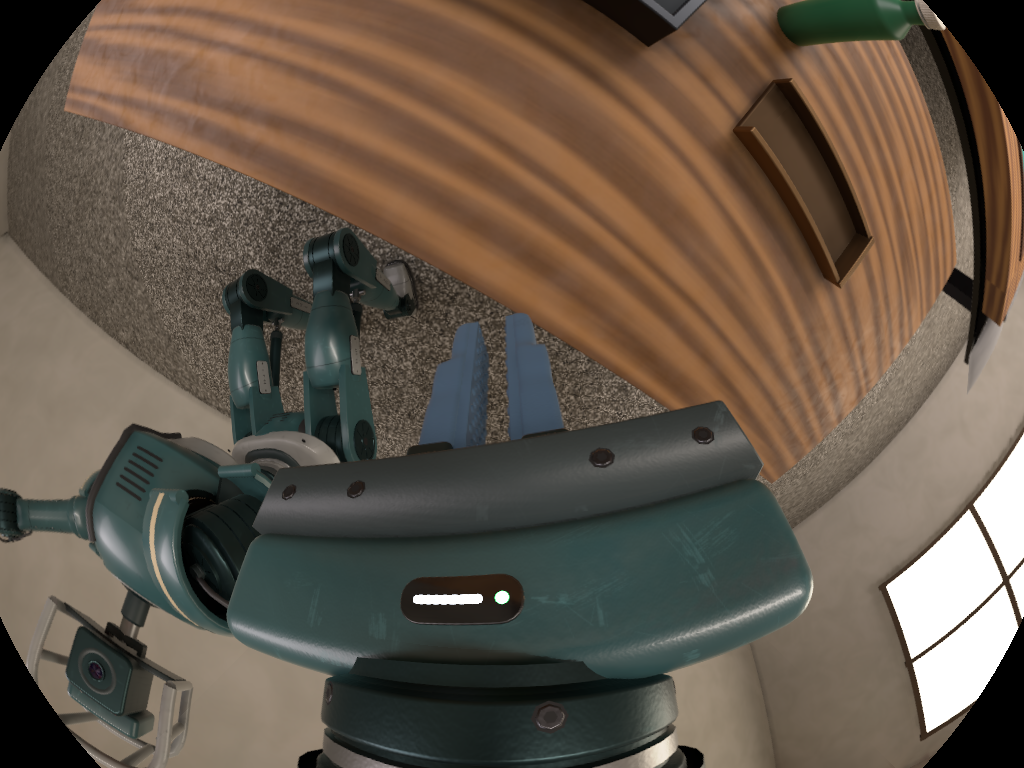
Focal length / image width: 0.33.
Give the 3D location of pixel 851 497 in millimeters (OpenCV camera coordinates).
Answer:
(3790, 1267, 2262)

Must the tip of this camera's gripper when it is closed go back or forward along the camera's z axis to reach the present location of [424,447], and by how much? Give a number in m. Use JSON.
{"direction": "back", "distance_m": 0.067}

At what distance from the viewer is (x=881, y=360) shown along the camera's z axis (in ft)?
1.185

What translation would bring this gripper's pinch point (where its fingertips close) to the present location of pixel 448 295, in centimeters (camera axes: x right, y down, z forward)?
(-20.9, -28.0, 96.1)

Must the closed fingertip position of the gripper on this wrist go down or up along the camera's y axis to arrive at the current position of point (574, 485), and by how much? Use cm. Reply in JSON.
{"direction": "down", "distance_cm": 3.8}

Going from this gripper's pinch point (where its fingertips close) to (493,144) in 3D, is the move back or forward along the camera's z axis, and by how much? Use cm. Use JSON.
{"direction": "forward", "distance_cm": 7.1}

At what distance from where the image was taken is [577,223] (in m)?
0.265

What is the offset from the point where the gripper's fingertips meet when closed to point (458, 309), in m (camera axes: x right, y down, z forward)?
(-0.178, -0.237, 0.994)

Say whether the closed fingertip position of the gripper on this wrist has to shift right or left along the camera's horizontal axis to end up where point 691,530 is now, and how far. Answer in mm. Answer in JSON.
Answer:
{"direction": "right", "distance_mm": 34}

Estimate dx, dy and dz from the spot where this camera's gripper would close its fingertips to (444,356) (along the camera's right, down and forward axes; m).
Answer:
(-0.248, -0.083, 1.109)

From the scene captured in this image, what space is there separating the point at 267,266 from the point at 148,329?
106.2cm

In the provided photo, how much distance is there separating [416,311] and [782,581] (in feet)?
3.955

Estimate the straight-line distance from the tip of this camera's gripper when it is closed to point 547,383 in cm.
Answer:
5.7

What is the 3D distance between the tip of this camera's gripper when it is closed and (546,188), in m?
0.173

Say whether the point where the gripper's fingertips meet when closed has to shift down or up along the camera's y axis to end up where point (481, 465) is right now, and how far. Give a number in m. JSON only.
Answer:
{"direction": "down", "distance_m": 0.037}

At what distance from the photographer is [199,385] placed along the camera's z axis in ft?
4.231

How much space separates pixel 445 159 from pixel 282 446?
1.768 ft

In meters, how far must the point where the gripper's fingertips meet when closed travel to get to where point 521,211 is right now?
0.164

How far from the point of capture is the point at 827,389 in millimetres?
396

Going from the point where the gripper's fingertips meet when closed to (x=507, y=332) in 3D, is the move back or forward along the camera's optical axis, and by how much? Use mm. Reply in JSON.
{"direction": "back", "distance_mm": 19}
